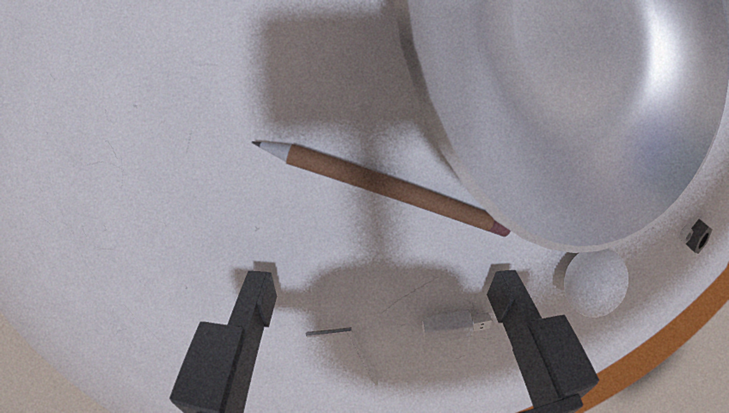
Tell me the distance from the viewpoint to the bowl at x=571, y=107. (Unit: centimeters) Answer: About 9.5 centimeters from the camera.
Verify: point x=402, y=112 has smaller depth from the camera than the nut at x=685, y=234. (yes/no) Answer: yes
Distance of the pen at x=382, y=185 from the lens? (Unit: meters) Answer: Close to 0.109 meters.
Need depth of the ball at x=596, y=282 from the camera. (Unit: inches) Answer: Maybe 4.3 inches.
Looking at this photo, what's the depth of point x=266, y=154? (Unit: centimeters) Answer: 11.1 centimeters or so.
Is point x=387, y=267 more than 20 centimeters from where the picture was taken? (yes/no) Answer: no
